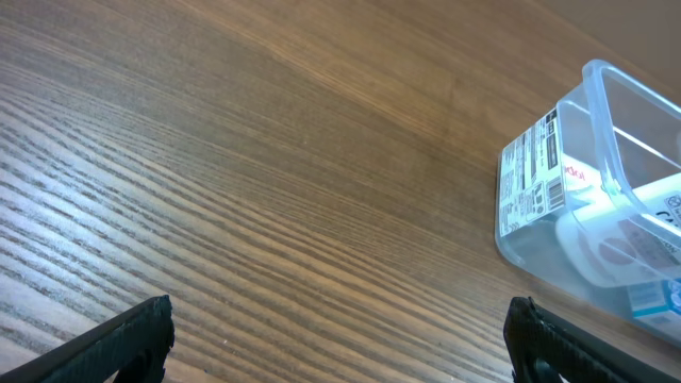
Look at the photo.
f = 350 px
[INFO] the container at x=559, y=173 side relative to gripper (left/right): Right
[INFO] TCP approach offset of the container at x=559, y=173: 128 millimetres
